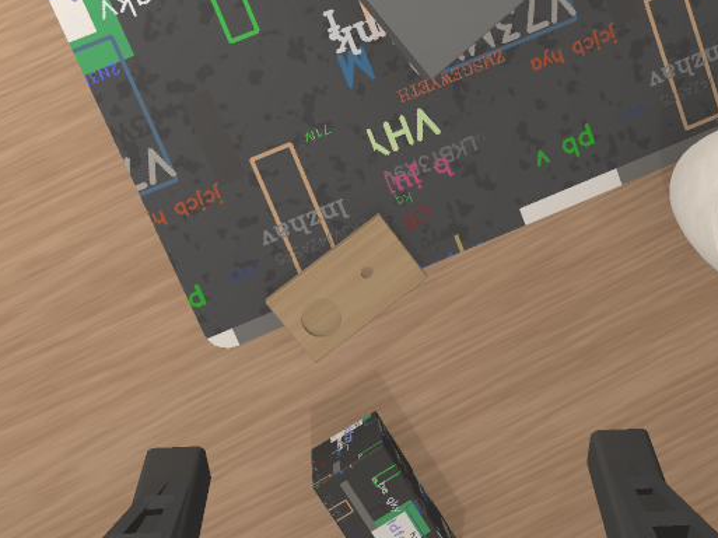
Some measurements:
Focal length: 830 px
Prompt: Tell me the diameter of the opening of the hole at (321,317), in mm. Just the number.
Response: 21

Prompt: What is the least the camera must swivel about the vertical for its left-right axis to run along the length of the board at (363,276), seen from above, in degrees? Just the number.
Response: 37

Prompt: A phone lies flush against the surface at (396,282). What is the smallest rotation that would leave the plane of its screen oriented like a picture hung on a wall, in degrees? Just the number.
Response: 90

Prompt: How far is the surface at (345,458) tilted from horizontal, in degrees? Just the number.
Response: 89

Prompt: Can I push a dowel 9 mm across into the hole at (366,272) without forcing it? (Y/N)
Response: N.

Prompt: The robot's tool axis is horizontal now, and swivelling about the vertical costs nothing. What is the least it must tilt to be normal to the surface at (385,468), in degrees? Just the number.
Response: 89

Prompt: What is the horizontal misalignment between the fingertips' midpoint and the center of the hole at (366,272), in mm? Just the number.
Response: 53

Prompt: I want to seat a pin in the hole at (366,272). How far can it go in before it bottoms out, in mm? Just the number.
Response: 5

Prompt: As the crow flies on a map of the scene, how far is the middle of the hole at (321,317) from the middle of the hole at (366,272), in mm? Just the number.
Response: 34

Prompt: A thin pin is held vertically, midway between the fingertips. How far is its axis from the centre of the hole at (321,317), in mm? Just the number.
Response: 72

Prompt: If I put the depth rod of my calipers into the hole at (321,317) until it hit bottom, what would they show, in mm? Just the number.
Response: 4

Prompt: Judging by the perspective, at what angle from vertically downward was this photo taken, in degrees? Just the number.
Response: 14

